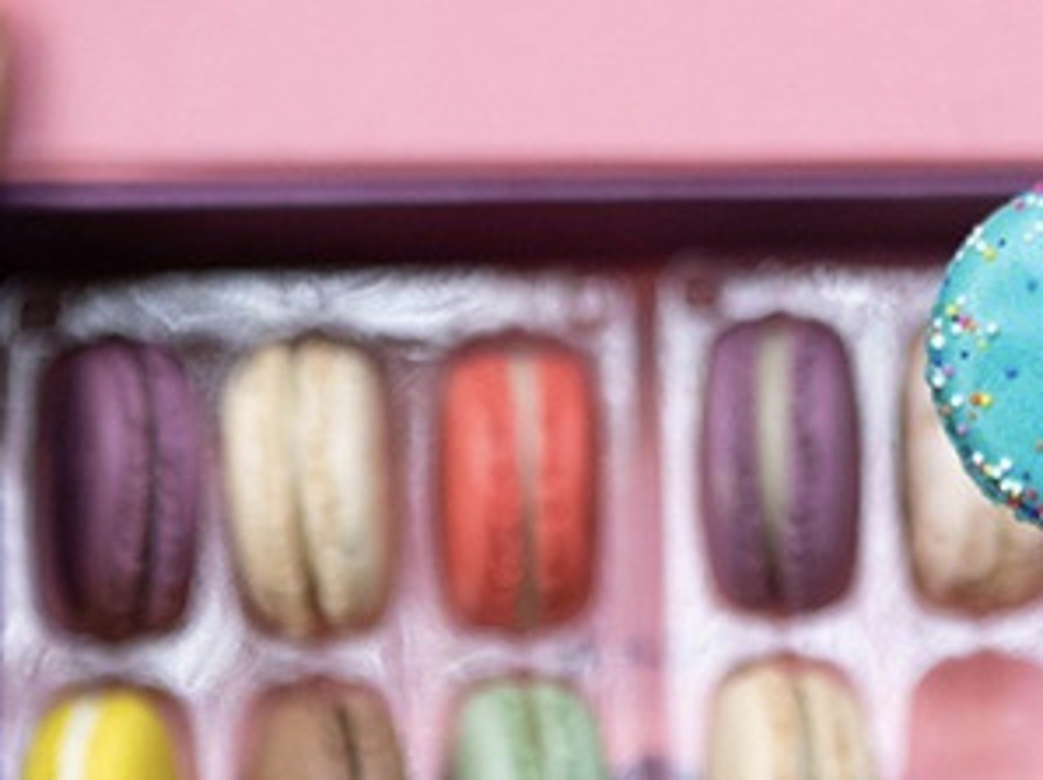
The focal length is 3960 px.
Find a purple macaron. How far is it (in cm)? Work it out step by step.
Pixel: (117, 487)
Opposite edges: (113, 341), (120, 638)
Size in the image = √((120 - 113)² + (638 - 341)²) = 297 px
Real size ≈ 4.4 cm
Distance = focal length × real size / size in the image = 3960 × 4.4 / 297 = 58.7 cm
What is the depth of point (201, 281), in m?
0.602
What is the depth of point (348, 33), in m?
0.572
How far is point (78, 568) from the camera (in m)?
0.587
